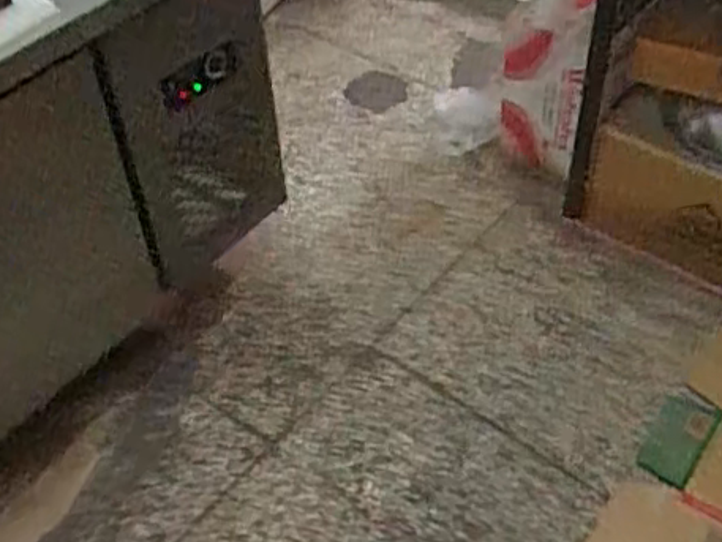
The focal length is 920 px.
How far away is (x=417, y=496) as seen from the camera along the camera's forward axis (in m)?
1.65

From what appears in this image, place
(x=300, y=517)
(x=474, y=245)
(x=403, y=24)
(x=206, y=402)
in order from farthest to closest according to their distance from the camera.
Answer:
(x=403, y=24), (x=474, y=245), (x=206, y=402), (x=300, y=517)

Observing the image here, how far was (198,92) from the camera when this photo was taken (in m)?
1.52

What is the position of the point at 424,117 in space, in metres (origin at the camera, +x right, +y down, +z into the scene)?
(0.148, -0.361, 2.147)

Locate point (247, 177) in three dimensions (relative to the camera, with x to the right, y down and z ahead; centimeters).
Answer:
(-22.2, -18.2, 177.0)

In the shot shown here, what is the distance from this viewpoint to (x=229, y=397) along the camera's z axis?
181.0 centimetres

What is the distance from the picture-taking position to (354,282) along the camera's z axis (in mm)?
1993

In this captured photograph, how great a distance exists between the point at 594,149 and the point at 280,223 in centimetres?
71.0

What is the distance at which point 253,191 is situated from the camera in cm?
180.9

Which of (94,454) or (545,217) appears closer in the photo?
(94,454)

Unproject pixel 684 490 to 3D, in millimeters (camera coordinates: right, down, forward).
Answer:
(576, 391, 1657)

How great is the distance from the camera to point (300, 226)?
2091mm

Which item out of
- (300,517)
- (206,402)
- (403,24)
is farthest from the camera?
(403,24)

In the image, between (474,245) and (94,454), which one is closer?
(94,454)

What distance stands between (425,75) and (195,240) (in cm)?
91.7

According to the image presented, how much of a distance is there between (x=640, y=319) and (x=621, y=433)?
0.961 ft

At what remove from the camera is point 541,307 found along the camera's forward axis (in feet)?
6.33

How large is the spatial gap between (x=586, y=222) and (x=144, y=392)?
102.7cm

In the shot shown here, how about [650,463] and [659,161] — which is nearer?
[650,463]

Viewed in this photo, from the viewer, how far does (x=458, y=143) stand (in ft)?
7.55

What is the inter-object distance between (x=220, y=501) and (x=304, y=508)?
154mm

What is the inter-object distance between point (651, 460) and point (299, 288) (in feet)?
2.56

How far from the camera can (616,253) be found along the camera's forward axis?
2.00m
